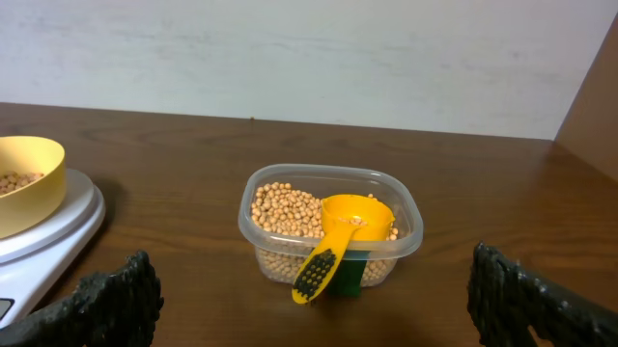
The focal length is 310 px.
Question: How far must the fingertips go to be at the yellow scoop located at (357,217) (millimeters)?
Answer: 219 millimeters

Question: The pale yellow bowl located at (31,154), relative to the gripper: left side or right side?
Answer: left

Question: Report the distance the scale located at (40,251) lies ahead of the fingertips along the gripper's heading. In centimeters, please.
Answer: 14.0 centimeters

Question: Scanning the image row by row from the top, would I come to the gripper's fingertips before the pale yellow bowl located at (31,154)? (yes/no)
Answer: no

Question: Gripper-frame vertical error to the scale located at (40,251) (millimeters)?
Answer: down 101 millimeters

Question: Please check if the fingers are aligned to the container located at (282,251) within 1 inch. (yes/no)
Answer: no

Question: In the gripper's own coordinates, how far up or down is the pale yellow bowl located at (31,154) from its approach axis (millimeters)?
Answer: down 41 millimeters

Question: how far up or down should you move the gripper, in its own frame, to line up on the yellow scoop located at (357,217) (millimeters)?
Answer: down 97 millimeters

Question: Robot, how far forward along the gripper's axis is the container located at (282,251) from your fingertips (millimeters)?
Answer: 119 millimeters

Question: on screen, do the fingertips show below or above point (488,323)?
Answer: above

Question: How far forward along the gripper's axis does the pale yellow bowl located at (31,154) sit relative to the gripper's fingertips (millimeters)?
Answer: 214 millimeters

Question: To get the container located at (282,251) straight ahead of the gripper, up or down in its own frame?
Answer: down

